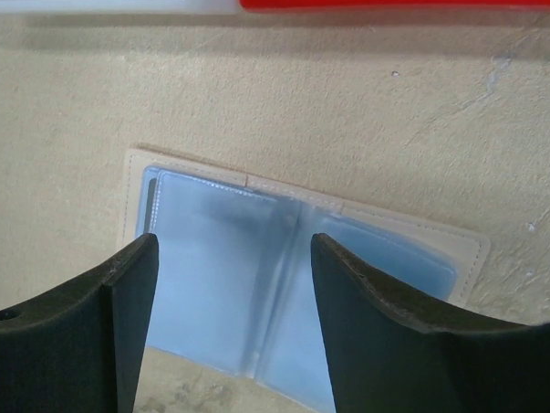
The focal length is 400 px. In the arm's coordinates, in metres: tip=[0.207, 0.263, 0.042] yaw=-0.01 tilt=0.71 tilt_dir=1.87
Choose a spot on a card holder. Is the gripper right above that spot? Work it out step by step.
Card holder: pixel (227, 249)
Where the gripper would land: (253, 219)
Gap right in the image ≈ -0.012 m
Gap up in the image ≈ -0.016 m
Image right, in the arm's axes = (cos(yaw), sin(yaw)) = (cos(-0.01), sin(-0.01)) = (1.000, -0.010)
Image up, in the arm's axes = (-sin(yaw), cos(yaw)) = (0.010, 1.000)
Move = gap right × image right + gap up × image up = -0.012 × (1.000, -0.010) + (-0.016) × (0.010, 1.000) = (-0.012, -0.016) m
Goal = tip + move = (0.207, 0.263) + (-0.012, -0.016) = (0.195, 0.247) m
Length of the move = √((-0.012)² + (-0.016)²) = 0.02000 m
Lined up (within 0.02 m)? 0.02000 ≥ 0.02, so no
